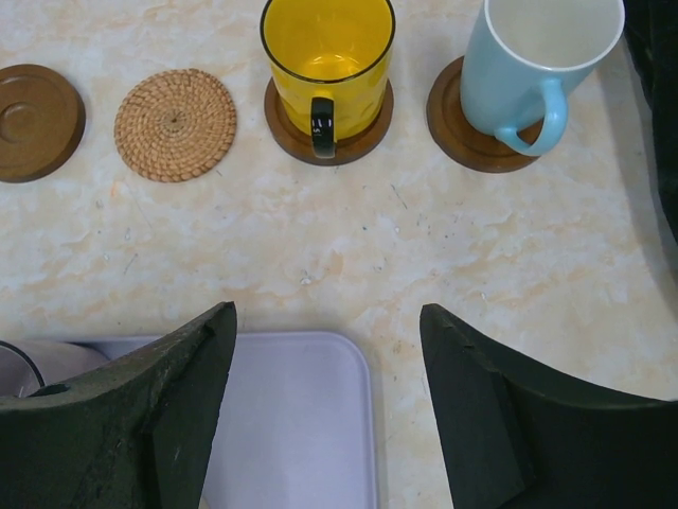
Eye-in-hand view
Prompt: pixel [379, 382] or pixel [100, 82] nearer to camera
Response: pixel [379, 382]

Prompt: Tell me the distance between pixel [586, 160] and pixel [407, 384].
Response: 9.2 inches

Prompt: is pixel [407, 384] closer than 25 inches to the camera
Response: yes

Prompt: Range to pixel [373, 284]?
Response: 12.8 inches

